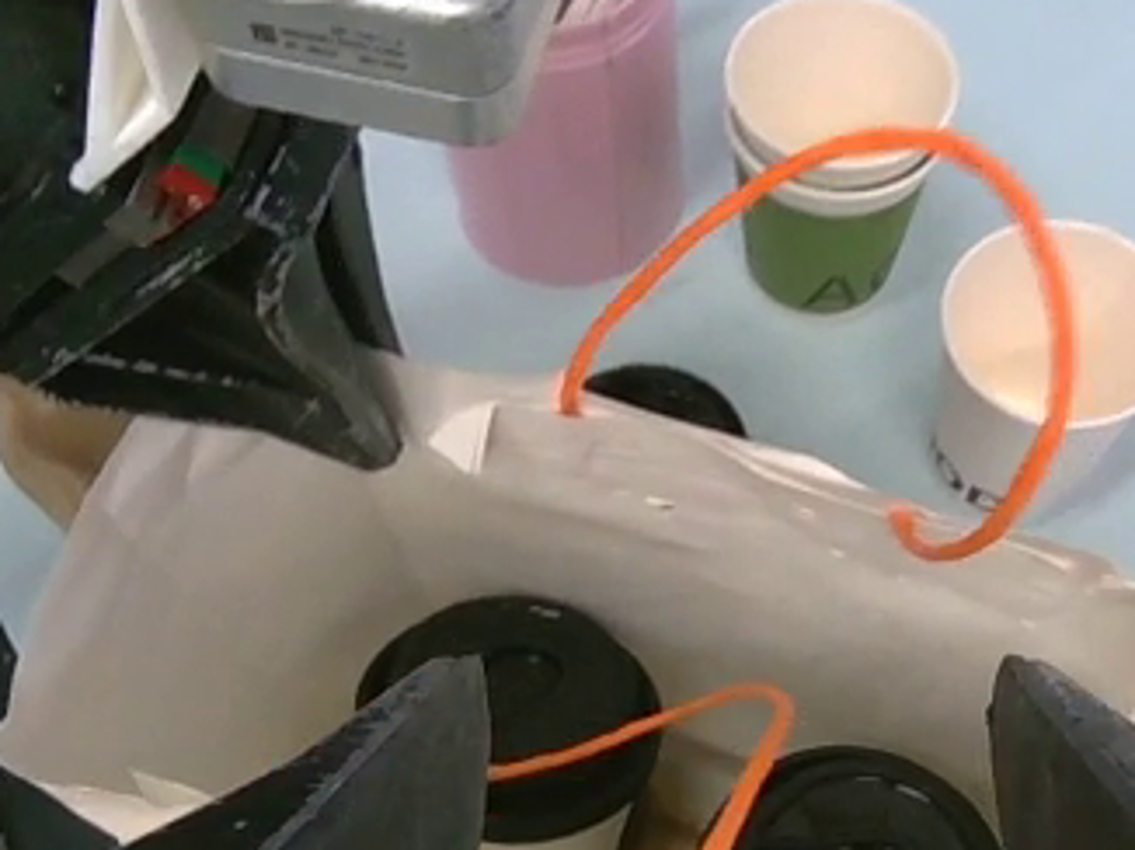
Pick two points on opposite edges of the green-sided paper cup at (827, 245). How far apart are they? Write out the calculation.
Physical size ≈ 6.8 cm
Endpoints: (751, 259), (905, 231)
Size in the image = sqrt((905 - 751)^2 + (259 - 231)^2) = 157 px
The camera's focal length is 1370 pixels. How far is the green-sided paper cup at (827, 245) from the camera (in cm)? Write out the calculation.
Distance = focal length * physical size / size in the image = 1370 * 6.8 / 157 = 59.3 cm
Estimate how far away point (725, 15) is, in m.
0.694
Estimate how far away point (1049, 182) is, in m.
0.652
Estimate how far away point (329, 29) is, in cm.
17.7
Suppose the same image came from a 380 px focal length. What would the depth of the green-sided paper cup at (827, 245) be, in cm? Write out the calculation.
Distance = focal length * physical size / size in the image = 380 * 6.8 / 157 = 16.5 cm
